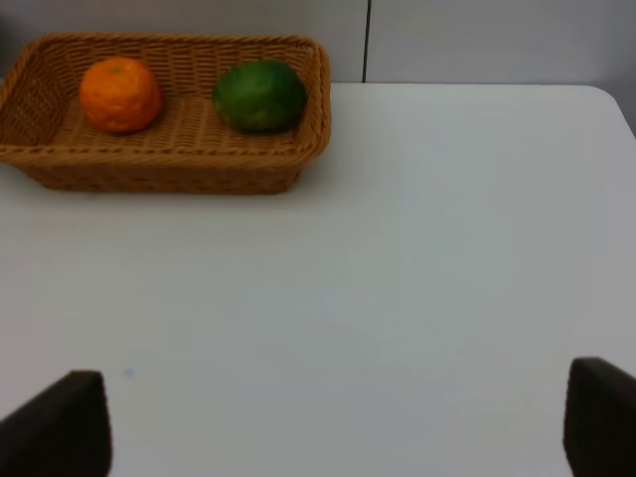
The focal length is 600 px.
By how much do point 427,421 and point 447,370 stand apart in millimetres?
43

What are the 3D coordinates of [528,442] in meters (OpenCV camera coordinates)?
(0.133, 0.130, 0.392)

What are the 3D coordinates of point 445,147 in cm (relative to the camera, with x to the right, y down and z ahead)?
(12.2, -9.1, 59.4)

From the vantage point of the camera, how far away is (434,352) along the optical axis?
43.6 centimetres

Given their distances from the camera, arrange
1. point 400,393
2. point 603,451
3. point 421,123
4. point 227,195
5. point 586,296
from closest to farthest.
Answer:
point 603,451
point 400,393
point 586,296
point 227,195
point 421,123

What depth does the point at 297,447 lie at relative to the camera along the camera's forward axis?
388 mm

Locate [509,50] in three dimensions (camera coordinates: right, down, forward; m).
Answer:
(0.196, -0.197, 0.634)

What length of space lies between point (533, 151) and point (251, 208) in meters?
0.28

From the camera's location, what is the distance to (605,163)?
1.905ft

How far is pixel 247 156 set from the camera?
0.49 metres

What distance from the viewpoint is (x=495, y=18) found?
0.61 meters

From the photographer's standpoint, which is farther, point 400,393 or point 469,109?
point 469,109

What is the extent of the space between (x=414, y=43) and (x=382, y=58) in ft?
0.12

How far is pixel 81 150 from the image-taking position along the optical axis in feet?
1.60

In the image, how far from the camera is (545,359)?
43.4cm

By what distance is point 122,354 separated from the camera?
1.416ft

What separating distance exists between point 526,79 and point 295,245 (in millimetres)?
341

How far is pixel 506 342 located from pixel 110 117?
1.306 feet

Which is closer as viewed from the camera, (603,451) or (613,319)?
(603,451)

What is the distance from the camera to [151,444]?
15.27 inches

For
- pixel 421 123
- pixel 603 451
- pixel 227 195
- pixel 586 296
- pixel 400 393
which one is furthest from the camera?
pixel 421 123

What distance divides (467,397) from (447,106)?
33.7 cm

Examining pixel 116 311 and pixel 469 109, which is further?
pixel 469 109
